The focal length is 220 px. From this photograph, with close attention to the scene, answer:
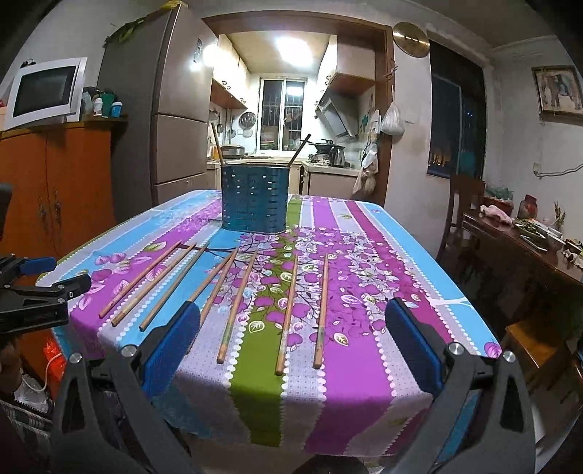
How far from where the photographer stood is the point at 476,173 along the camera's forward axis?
1.601 metres

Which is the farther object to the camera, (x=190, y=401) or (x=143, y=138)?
(x=143, y=138)

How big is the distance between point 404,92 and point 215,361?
1892mm

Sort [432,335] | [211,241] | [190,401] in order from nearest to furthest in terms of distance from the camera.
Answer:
[432,335] → [190,401] → [211,241]

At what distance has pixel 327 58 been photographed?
1.914m

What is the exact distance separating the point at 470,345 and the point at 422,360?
21.9 cm

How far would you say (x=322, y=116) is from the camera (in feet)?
10.298

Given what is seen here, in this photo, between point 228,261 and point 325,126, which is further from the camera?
point 325,126

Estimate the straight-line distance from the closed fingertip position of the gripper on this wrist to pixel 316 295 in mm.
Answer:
165

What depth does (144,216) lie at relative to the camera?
21.38 inches

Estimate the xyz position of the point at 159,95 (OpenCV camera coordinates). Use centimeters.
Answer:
(-62.9, -68.4, 74.3)

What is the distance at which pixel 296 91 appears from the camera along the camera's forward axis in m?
3.206

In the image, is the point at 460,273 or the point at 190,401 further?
the point at 460,273

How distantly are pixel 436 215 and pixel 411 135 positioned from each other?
71.9 centimetres

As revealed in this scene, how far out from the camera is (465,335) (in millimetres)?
203

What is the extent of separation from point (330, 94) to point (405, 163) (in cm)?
126.0

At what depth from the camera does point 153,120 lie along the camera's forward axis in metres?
0.794

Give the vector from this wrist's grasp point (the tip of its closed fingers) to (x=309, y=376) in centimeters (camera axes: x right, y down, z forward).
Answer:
(1.3, 8.4, 4.3)

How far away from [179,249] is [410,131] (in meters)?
1.724

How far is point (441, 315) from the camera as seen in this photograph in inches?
9.66

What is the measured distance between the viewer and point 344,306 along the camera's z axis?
10.60 inches

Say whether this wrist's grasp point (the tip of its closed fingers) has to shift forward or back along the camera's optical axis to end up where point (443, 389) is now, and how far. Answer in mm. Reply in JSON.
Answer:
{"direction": "back", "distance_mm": 83}

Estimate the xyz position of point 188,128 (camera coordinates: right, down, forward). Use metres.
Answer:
(-0.606, -0.649, 1.073)

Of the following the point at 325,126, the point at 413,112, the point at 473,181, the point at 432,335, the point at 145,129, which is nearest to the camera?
the point at 432,335

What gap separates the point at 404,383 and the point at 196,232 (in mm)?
461

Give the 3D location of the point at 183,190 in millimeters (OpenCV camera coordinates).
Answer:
(-627, -288, 1153)

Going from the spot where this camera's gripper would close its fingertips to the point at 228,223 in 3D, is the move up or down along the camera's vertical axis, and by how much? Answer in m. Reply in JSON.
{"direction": "up", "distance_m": 0.076}
